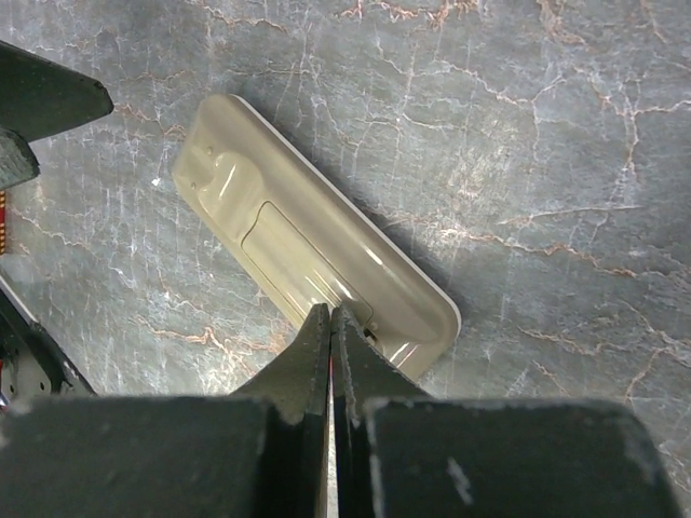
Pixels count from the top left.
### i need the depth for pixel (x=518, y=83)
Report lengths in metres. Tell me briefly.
About 0.134 meters.

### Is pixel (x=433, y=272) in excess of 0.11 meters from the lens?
yes

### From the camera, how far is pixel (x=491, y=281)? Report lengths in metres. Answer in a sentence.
It's 0.148 meters away.

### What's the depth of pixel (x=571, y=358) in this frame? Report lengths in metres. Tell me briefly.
Maybe 0.138 meters.

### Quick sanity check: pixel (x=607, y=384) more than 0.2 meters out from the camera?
no

